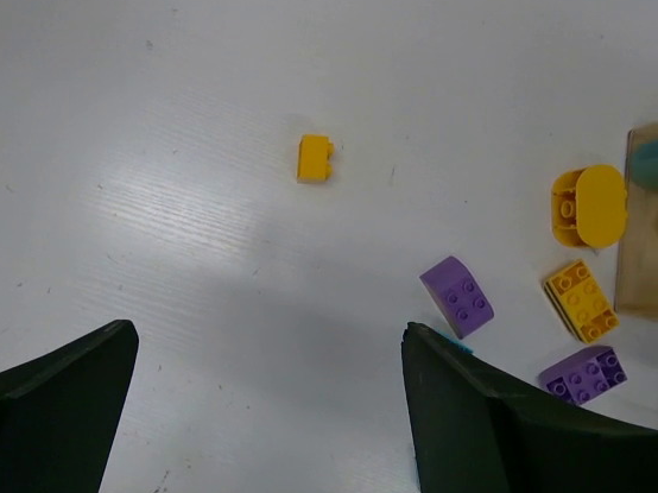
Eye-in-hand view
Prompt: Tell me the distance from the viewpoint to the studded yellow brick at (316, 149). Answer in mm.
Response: 340 millimetres.

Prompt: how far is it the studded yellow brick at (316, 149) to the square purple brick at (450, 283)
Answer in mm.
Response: 147 millimetres.

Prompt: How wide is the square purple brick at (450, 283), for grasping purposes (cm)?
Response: 3.4 centimetres.

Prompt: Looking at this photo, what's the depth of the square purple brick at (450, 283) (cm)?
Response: 36.4 centimetres.

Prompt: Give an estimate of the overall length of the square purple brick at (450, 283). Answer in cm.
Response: 5.8 centimetres.

